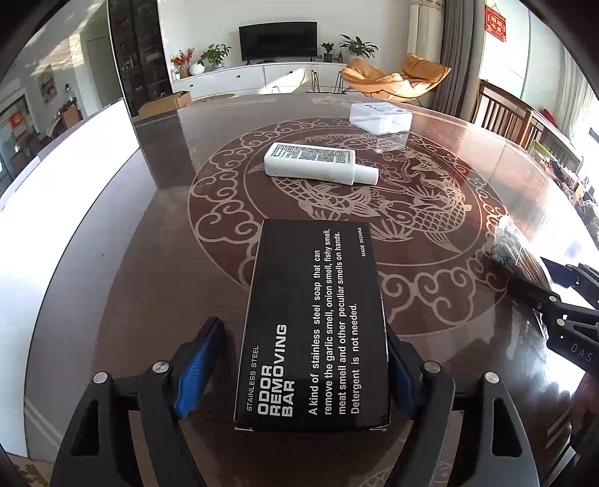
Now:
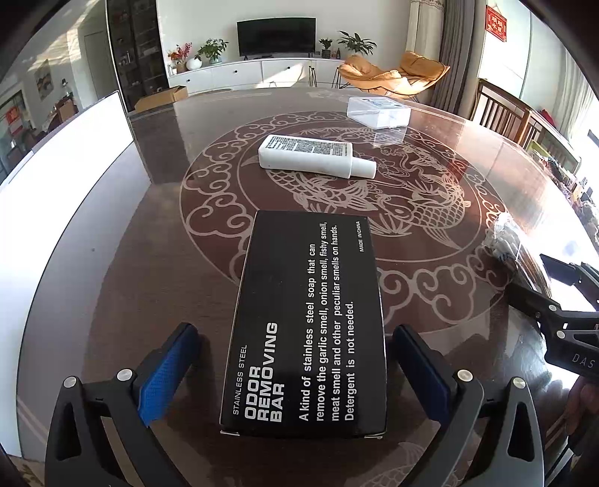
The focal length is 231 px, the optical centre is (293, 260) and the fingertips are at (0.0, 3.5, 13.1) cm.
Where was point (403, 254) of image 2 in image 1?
[404, 259]
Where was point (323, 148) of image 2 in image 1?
[326, 155]
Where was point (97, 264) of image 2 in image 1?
[105, 269]
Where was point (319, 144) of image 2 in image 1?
[323, 151]
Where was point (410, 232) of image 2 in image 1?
[411, 237]
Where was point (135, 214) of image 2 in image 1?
[142, 219]
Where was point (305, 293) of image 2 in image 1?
[311, 296]
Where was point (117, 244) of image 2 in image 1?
[125, 249]
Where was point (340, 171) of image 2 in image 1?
[343, 178]
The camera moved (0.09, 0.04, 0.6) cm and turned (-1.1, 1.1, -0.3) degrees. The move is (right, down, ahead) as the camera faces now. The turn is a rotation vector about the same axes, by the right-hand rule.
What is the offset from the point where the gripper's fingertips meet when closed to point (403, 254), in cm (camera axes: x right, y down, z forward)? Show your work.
Match in image 1: (404, 259)
Lens distortion: small
Without the rotation = (404, 259) rotated by (1.1, -1.1, 0.3) degrees = (399, 255)
Parallax in x = 399 - 403 = -4 px, too small to triangulate
Depth: about 14.5 cm
Right of the camera: about 7.5 cm
Down from the camera: about -0.4 cm
From the fingertips = (right, down, depth) - fingertips = (7.5, -0.4, 14.5) - (0.0, 3.5, 13.1) = (7.5, -3.9, 1.4) cm
Between the fingers? no
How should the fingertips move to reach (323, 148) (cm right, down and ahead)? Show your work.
Match in image 1: (326, 155)
Lens distortion: small
Without the rotation = (326, 155) rotated by (1.1, -1.1, 0.3) degrees = (322, 150)
Parallax in y = 150 - 148 = 2 px, too small to triangulate
Depth: about 19.6 cm
Right of the camera: about 2.8 cm
Down from the camera: about -10.4 cm
From the fingertips = (right, down, depth) - fingertips = (2.8, -10.4, 19.6) - (0.0, 3.5, 13.1) = (2.8, -13.9, 6.5) cm
Between the fingers? no
